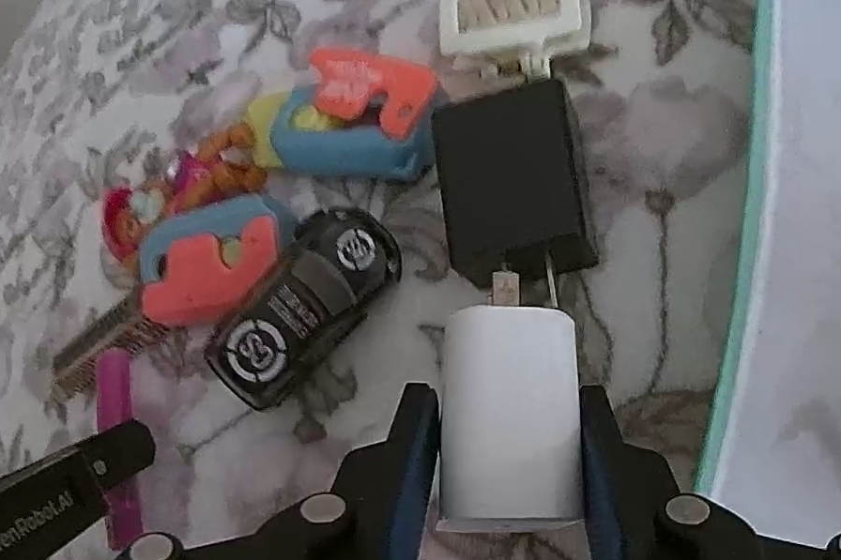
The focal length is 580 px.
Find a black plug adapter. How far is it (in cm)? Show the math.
Position in the image: (514, 179)
Edges: (499, 91), (526, 276)
Size in pixels = √((526 - 499)² + (276 - 91)²) = 187 px
Physical size ≈ 5.4 cm
Depth = focal length × physical size / size in pixels = 580 × 5.4 / 187 = 16.7 cm
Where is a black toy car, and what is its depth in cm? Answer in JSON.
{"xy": [303, 303], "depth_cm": 16.1}
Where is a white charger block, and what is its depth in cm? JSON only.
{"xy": [510, 414], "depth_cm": 10.0}
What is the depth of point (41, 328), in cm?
25.9
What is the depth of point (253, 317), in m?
0.160
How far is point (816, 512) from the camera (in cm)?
11.7
